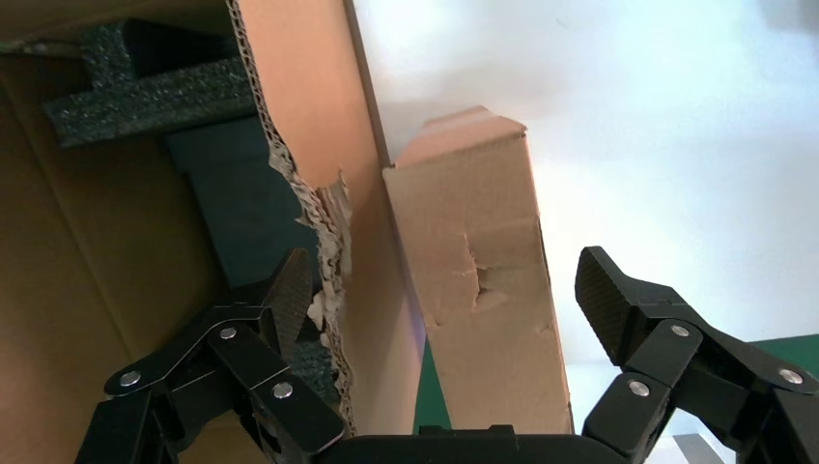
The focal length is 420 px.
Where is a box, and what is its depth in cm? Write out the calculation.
Location: (459, 176)
Endpoints: (414, 287), (546, 266)
Apparent size = √((546 - 414)² + (287 - 266)²) = 134 px
Physical size ≈ 5.1 cm
Distance = focal length · physical size / apparent size = 420 · 5.1 / 134 = 16.0 cm
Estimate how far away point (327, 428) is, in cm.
7.6
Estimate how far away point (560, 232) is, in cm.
39.4
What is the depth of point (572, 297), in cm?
41.3
